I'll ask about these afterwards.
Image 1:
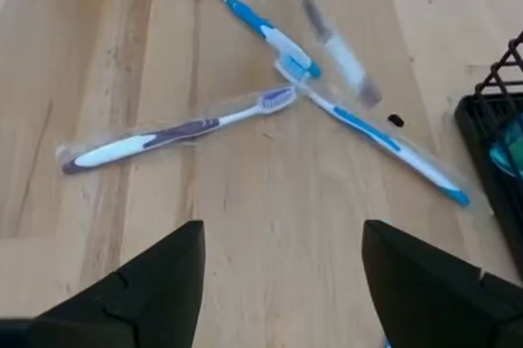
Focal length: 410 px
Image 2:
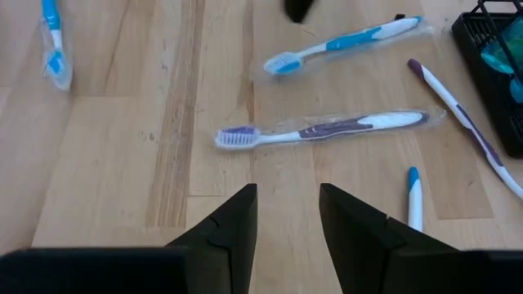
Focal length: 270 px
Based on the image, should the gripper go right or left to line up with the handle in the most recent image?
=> Right.
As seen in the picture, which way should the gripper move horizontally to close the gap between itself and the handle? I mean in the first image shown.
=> Left.
